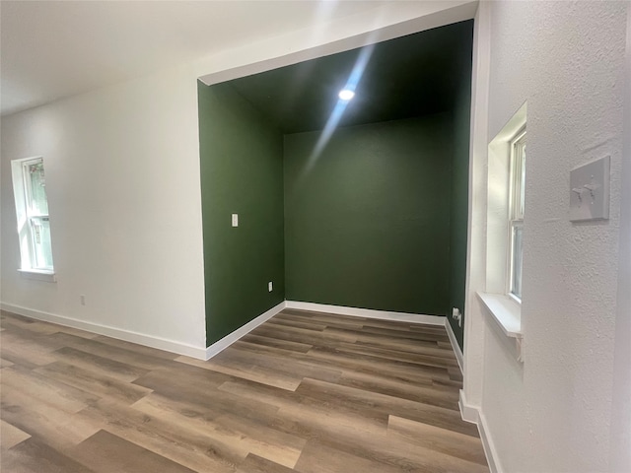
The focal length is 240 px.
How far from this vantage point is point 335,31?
164 cm

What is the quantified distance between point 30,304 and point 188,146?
132 inches

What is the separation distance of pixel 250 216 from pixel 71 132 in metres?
2.18

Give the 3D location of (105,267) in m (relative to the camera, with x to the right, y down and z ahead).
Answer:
(-2.30, 0.34, 2.69)

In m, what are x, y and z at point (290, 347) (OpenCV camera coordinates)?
(-0.25, 1.10, 2.44)

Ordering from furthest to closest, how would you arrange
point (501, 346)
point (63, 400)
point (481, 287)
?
point (63, 400) → point (481, 287) → point (501, 346)

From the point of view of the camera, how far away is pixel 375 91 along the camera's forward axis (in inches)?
90.4

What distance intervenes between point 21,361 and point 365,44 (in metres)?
3.94

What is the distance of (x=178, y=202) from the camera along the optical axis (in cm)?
226

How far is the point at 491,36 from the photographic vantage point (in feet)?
4.34

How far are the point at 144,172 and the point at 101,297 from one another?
1.54 metres

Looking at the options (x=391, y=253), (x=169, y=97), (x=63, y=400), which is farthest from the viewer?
(x=391, y=253)

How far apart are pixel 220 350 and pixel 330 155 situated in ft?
8.64

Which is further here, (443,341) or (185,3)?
(443,341)

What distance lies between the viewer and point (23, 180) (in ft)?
10.8

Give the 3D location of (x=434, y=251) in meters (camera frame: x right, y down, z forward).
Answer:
(1.41, 0.18, 2.90)

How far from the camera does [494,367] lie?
1247 mm

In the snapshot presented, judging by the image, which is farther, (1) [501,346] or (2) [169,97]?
(2) [169,97]

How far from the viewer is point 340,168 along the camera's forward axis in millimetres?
3250

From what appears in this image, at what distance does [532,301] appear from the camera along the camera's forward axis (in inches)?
32.8

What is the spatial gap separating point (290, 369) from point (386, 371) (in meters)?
0.80

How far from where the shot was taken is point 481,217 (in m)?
1.48
